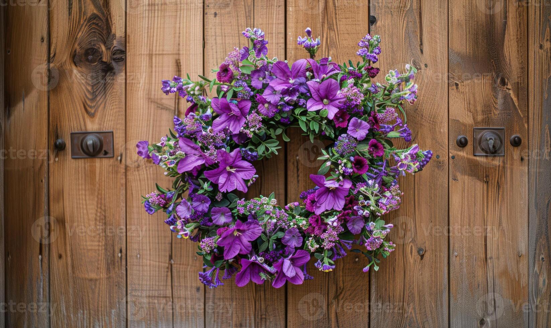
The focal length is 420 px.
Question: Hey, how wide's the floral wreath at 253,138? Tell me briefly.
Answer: 41.9 cm

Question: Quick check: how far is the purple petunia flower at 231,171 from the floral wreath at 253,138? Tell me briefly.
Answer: Looks like 6.1 cm.

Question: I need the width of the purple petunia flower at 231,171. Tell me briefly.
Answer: Probably around 7.3 cm.

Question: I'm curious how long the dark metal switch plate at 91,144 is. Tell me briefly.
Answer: About 7.0 cm.

